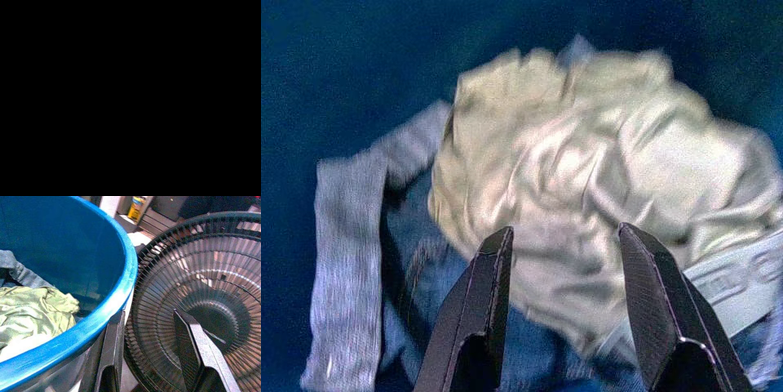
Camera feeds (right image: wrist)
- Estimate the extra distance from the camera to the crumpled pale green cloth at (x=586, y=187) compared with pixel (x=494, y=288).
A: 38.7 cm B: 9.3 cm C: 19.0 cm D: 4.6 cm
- B: 9.3 cm
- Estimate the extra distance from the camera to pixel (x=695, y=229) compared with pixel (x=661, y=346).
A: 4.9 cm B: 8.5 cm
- B: 8.5 cm
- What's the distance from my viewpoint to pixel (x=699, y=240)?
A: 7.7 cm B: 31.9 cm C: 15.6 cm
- C: 15.6 cm
